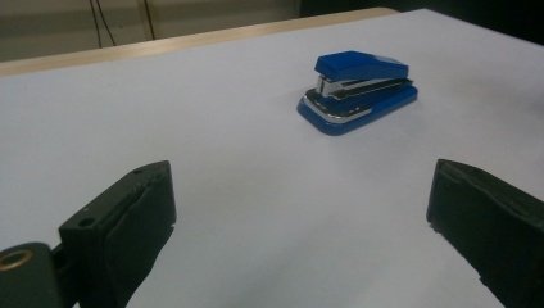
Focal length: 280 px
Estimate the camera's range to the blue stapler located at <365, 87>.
Around 0.265 m
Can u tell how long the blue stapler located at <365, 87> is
Around 0.116 m
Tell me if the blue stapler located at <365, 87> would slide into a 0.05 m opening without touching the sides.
No
